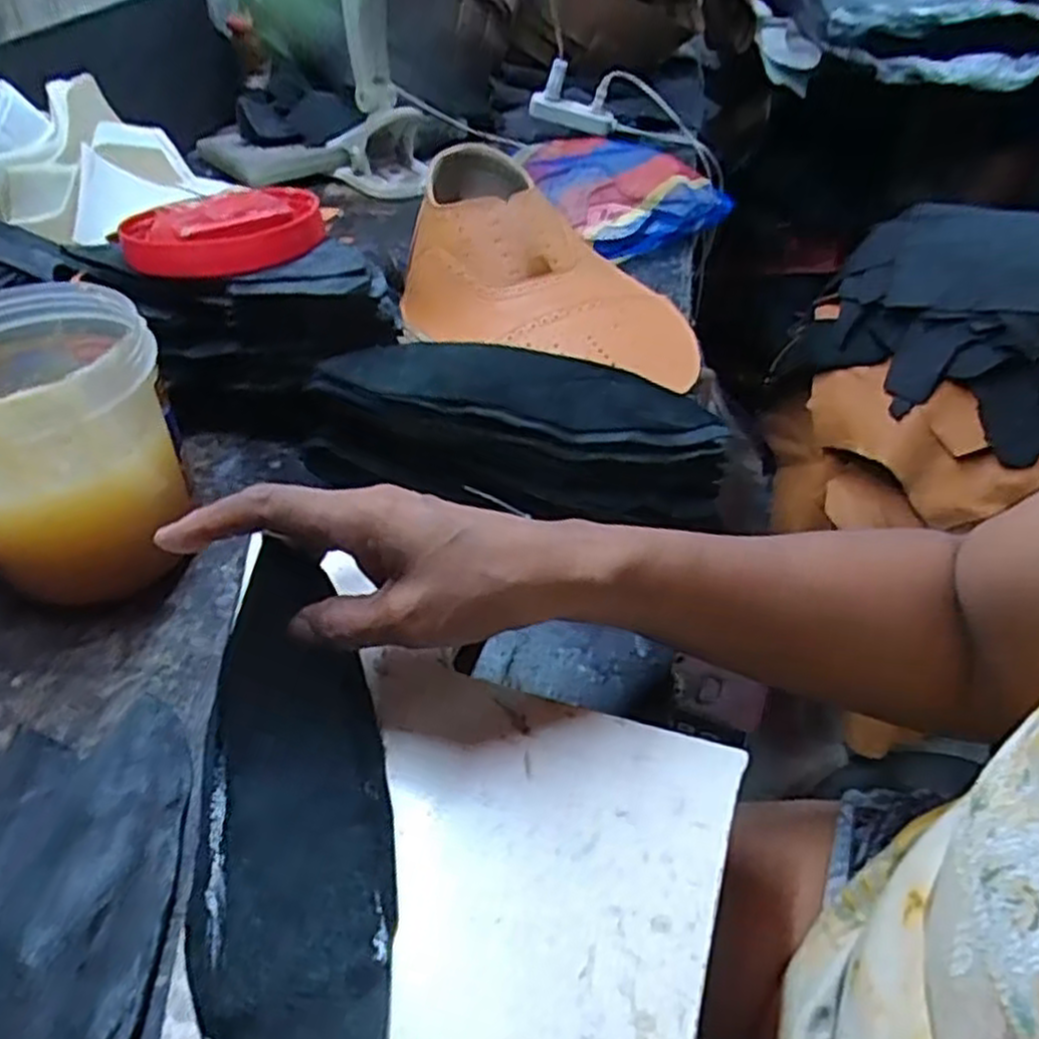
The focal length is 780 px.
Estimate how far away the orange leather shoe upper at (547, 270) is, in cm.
61.1
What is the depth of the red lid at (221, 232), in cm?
48.3
